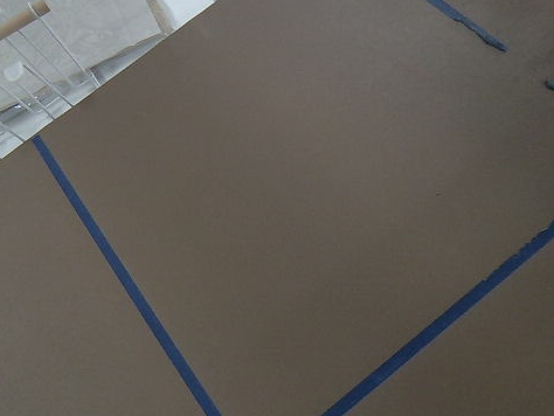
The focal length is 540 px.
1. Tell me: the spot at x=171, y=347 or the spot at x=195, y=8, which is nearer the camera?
the spot at x=171, y=347
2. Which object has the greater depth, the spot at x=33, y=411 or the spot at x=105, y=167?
the spot at x=105, y=167
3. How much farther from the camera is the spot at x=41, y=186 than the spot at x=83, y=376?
8.0 centimetres
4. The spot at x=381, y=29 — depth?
54.4 centimetres
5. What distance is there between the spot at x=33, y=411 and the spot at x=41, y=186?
21.6 centimetres
